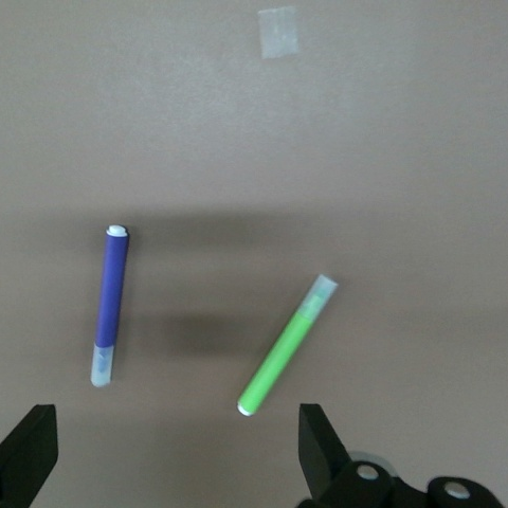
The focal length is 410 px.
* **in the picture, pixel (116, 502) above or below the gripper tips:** below
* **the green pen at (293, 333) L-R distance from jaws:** right: 8cm
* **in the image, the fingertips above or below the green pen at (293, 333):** below
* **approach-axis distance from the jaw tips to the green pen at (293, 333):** 15cm
